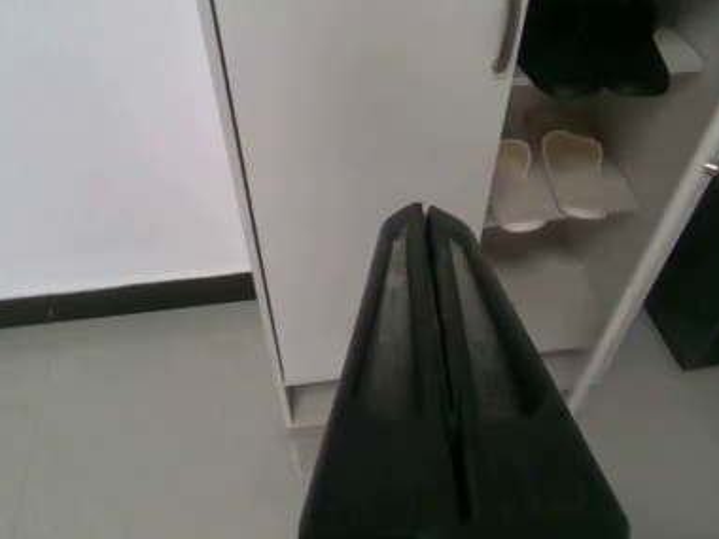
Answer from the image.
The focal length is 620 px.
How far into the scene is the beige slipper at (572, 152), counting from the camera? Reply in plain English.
Roughly 97.0 centimeters from the viewpoint.

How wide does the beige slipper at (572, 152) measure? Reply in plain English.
Probably around 8.5 centimeters.

